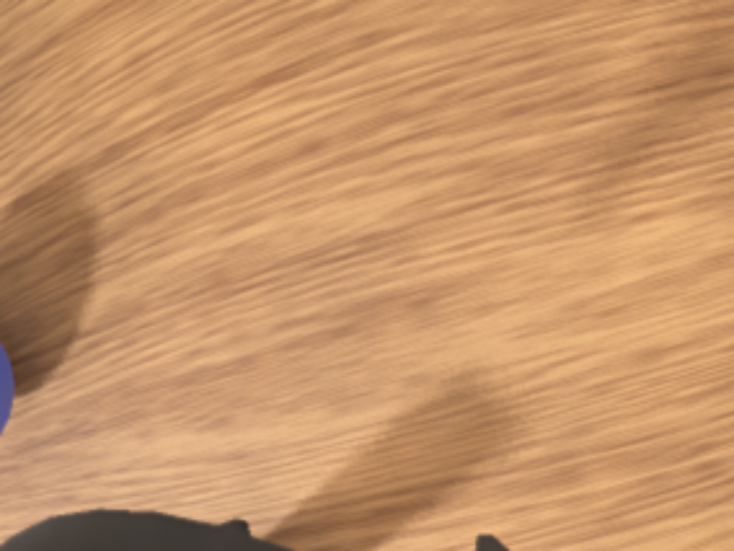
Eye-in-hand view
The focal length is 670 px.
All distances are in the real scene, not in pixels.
The direct distance between the spot at pixel (463, 112) and the spot at pixel (138, 329) works out to 4 in.
The 3D distance between the spot at pixel (709, 122) and the spot at pixel (396, 53) comes to 3 in.
The depth of the spot at pixel (270, 322) is 7 in.
The camera sees the spot at pixel (463, 112) at a depth of 6 in.
Looking through the camera, the spot at pixel (259, 135) is about 6 in away.
In this photo, of the spot at pixel (138, 329) and the spot at pixel (709, 122), the more distant one is the spot at pixel (138, 329).
The range from the camera to the spot at pixel (396, 53) is 6 in.
